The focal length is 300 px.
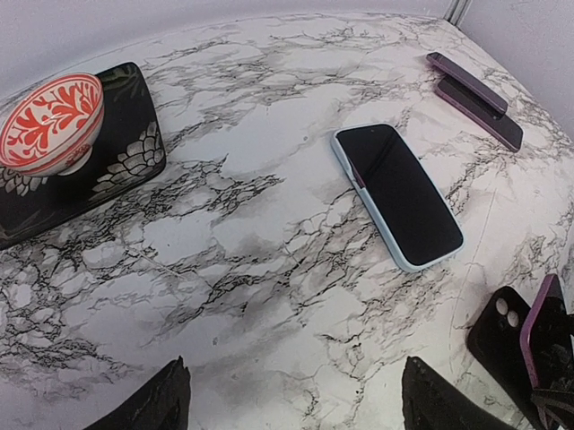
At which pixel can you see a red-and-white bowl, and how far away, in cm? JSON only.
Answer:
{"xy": [54, 121], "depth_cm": 23.1}

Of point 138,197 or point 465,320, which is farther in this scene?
point 138,197

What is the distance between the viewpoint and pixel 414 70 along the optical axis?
0.385 metres

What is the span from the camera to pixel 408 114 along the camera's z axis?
1.079 feet

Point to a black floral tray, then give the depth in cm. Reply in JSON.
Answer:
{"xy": [134, 148], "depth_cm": 24.8}

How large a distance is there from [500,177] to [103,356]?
43.2 centimetres

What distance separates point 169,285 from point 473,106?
42.1 centimetres

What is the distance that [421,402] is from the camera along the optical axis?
7.5 centimetres

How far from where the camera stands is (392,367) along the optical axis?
195 millimetres

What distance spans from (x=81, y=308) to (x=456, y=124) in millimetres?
443

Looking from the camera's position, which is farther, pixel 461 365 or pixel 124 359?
pixel 461 365

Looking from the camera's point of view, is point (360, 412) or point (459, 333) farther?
point (459, 333)

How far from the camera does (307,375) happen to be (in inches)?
7.40

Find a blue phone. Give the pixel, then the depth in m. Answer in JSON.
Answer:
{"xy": [399, 197], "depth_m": 0.251}

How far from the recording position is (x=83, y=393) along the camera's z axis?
158 millimetres

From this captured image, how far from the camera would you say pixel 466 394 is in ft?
0.610

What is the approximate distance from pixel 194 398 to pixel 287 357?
70 millimetres

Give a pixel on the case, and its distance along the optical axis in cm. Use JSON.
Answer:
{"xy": [498, 336], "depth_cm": 20.3}

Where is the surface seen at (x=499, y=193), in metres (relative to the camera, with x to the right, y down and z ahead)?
(0.234, -0.031, 0.288)

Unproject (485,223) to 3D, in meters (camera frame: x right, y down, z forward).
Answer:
(0.196, 0.002, 0.265)

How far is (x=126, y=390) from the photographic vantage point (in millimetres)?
167
